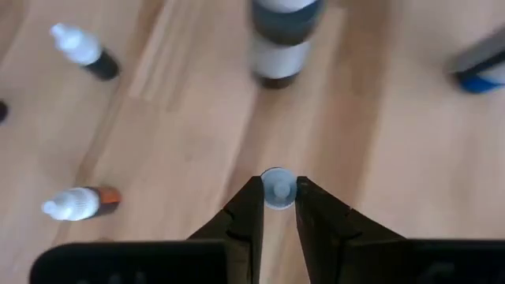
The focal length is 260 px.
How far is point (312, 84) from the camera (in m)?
0.182
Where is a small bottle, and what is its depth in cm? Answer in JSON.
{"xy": [277, 189], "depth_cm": 10.3}
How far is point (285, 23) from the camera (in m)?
0.108
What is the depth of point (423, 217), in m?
0.167
